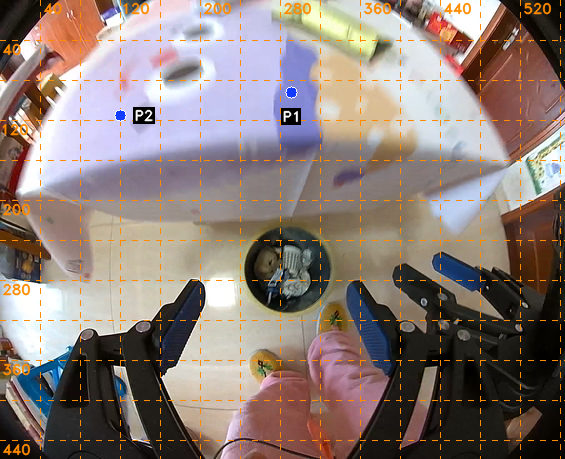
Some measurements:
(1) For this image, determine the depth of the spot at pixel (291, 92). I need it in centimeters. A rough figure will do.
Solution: 17 centimeters
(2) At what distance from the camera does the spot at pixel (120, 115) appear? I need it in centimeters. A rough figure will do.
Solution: 16 centimeters
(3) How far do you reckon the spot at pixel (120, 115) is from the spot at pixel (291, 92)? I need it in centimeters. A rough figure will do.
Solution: 17 centimeters
